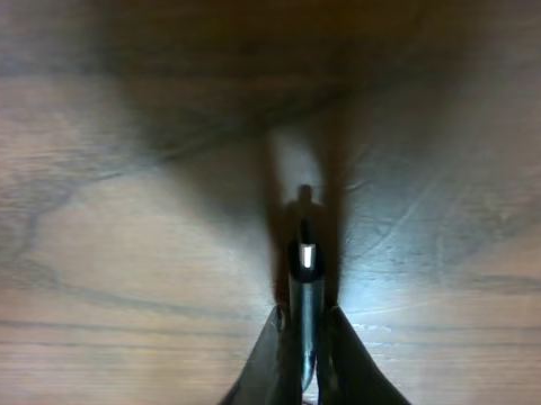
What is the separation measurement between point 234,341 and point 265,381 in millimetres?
55

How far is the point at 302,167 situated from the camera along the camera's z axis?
0.060 m

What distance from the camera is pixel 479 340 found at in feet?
0.340

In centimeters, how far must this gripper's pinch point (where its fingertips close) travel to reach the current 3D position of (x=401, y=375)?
5.9

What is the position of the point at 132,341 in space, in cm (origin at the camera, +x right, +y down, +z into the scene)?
(-4.4, 4.5, 12.0)

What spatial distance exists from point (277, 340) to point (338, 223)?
1.12 inches

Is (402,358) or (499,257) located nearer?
(499,257)

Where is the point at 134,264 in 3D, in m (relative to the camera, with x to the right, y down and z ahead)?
(-0.031, 0.014, 0.087)

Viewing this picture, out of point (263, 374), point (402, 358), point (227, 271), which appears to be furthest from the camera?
point (402, 358)

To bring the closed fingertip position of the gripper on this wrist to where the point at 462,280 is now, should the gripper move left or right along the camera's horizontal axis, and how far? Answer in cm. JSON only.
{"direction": "right", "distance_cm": 3.7}

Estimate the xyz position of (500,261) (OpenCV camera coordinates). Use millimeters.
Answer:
(50, 13, 75)

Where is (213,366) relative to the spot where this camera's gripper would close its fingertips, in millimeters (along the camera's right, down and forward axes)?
(-27, 24, 38)

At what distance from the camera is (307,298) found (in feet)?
0.273

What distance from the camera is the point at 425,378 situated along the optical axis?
0.129m

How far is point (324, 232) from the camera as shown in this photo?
0.238 feet

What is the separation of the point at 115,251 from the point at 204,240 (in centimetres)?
2.1

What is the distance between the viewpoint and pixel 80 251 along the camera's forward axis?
84 millimetres

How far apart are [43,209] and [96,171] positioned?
1.8cm

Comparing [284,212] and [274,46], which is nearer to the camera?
[274,46]

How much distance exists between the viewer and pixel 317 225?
0.234 feet

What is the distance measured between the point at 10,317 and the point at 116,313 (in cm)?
3.4

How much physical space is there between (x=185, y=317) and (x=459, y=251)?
7.4 centimetres

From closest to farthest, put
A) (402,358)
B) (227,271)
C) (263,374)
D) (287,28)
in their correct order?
(287,28)
(263,374)
(227,271)
(402,358)

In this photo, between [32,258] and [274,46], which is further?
[32,258]

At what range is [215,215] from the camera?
7.1 cm

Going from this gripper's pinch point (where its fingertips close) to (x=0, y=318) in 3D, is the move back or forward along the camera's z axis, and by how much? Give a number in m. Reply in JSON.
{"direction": "forward", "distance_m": 0.019}

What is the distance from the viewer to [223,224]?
73mm
